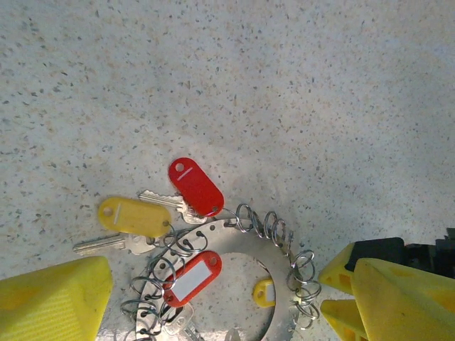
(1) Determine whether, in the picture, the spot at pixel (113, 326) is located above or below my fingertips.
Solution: The spot at pixel (113, 326) appears below the fingertips in the picture.
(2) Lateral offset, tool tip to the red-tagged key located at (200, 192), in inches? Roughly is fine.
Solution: Around 1 in left.
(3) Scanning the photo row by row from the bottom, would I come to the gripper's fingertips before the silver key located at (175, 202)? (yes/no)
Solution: Yes.
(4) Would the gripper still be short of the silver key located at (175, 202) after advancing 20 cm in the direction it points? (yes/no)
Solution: No
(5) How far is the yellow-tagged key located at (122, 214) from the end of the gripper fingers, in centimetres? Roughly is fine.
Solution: The yellow-tagged key located at (122, 214) is 11 cm away.
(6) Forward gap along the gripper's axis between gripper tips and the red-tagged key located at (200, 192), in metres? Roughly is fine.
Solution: 0.10 m forward.
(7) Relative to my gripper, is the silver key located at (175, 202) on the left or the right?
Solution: Left!
